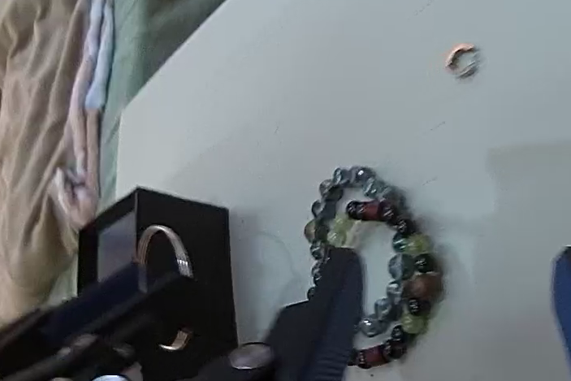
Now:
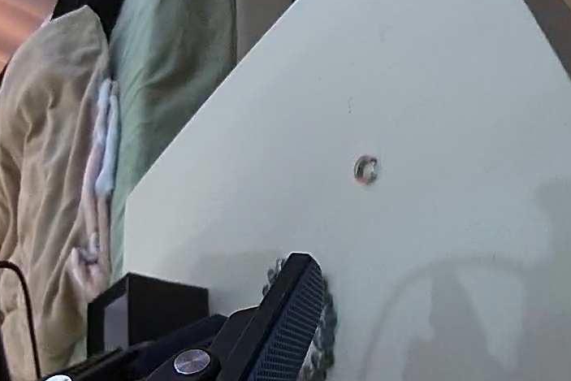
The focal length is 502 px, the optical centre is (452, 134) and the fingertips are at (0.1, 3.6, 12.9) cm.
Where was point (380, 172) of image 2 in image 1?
[481, 64]
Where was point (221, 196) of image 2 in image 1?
[248, 102]
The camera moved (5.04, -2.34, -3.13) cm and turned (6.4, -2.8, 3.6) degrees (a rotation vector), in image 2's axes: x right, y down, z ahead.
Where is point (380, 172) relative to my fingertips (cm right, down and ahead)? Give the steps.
Match in image 1: (481, 64)
Lens distortion: small
With the camera's turn undone = (481, 64) rotated by (-6.4, 2.8, -3.6) degrees = (503, 118)
Parallax in x = 503 − 380 = 123 px
Pixels from centre = 503 − 452 = 51 px
Depth = (focal length × move right − pixels from centre × move ahead) / parallax = (502 × 5.04 − 51 × (-3.13)) / 123 = (2530.08 − (-159.63)) / 123 = 2689.71 / 123 = 21.9 cm
Right of the camera = (x − centre x) × depth / focal length = (380 − 452) × 21.9 / 502 = -3.1 cm
Down from the camera = (y − centre y) × depth / focal length = (172 − 134) × 21.9 / 502 = 1.7 cm
Offset = (right, down, depth) − fingertips = (-3.1, 1.7, 21.9) − (0.1, 3.6, 12.9) = (-3.2, -1.9, 9.0) cm
Would closing now pinch that exact spot? no
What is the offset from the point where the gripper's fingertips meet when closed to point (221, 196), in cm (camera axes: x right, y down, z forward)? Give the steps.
Match in image 1: (248, 102)
Lens distortion: too large to triangulate
Depth ≈ 31.3 cm
Right of the camera ≈ -15.7 cm
Down from the camera ≈ 4.2 cm
Offset = (right, down, depth) − fingertips = (-15.7, 4.2, 31.3) − (0.1, 3.6, 12.9) = (-15.8, 0.6, 18.4) cm
Would closing now pinch that exact spot? no
